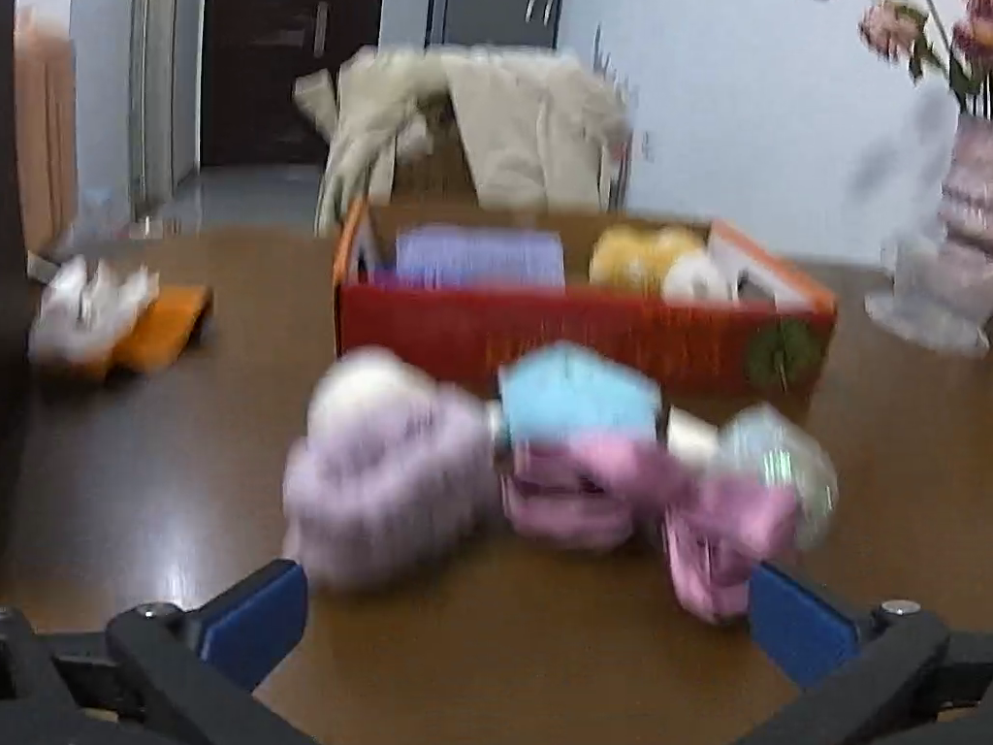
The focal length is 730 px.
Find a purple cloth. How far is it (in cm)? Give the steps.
Pixel: (482, 255)
Endpoints: (395, 256), (564, 258)
Span in the image = sqrt((564 - 395)^2 + (258 - 256)^2) = 169 px
Real span ≈ 13.6 cm
Distance = focal length * real span / span in the image = 730 * 13.6 / 169 = 58.7 cm
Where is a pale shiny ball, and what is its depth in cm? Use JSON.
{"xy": [783, 473], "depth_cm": 29.7}
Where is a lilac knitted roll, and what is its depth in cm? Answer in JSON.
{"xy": [380, 490], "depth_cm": 25.7}
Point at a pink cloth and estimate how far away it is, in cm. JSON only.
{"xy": [632, 509], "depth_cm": 29.5}
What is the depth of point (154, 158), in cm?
348.5
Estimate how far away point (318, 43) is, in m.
4.131
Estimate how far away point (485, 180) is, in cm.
121.5
